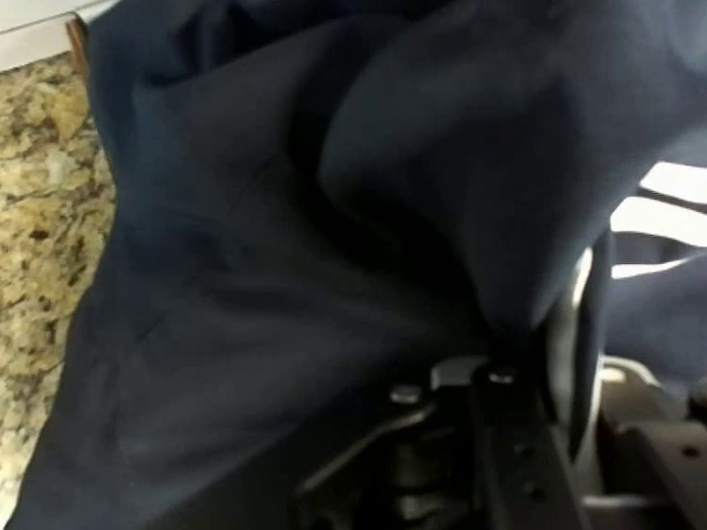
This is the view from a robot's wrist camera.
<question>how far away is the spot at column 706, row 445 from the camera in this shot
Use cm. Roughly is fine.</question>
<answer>10 cm</answer>
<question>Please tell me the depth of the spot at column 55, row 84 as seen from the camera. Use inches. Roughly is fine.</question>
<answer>14 in</answer>
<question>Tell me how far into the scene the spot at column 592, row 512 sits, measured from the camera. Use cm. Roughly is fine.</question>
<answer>9 cm</answer>
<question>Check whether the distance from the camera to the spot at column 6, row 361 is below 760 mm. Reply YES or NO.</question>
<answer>YES</answer>
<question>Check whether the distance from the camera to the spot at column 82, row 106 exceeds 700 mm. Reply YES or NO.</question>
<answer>NO</answer>
